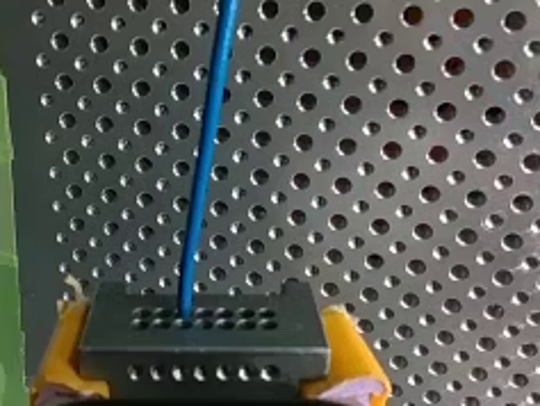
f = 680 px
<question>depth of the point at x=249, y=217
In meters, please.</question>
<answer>About 0.353 m from the camera.</answer>
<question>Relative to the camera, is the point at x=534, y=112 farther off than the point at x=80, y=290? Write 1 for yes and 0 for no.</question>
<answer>0</answer>
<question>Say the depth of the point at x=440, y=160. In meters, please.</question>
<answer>I'd estimate 0.328 m.</answer>
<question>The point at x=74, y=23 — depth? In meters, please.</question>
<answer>About 0.322 m.</answer>
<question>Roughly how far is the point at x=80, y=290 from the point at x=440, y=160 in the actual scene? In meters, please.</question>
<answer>About 0.209 m.</answer>
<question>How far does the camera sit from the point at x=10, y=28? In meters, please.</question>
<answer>About 0.326 m from the camera.</answer>
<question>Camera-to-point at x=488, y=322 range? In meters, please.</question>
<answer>0.360 m, roughly.</answer>
